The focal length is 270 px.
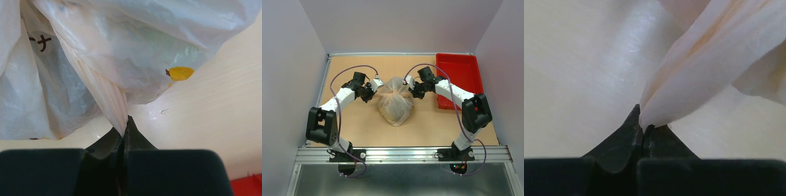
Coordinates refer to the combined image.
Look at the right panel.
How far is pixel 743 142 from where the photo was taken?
0.215 metres

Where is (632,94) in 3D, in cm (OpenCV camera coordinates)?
(-1.8, -0.3, 20.9)

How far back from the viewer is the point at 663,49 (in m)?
0.193

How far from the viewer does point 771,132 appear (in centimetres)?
20.9

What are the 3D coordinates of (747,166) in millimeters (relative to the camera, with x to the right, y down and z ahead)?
(12, 9, 34)

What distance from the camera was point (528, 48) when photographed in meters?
0.203

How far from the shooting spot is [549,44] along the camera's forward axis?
7.90 inches

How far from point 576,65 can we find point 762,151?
0.163 meters

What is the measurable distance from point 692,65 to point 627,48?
0.094 meters

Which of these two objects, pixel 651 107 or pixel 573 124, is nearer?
pixel 651 107

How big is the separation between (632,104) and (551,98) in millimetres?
67

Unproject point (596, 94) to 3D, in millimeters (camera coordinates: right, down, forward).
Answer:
(-47, -3, 212)

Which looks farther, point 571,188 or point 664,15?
point 664,15

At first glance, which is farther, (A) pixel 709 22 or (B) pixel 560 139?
(B) pixel 560 139

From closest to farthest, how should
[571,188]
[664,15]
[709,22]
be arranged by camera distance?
[571,188] < [709,22] < [664,15]

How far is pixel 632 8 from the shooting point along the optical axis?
7.26 inches

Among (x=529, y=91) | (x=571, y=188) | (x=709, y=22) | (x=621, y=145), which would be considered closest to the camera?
(x=571, y=188)

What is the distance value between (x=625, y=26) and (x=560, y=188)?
169mm

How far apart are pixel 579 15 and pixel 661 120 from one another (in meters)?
0.117

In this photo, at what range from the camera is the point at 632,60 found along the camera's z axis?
0.651 ft

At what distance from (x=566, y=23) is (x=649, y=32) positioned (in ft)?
0.205

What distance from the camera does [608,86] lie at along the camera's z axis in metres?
0.208

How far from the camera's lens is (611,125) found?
0.221 meters
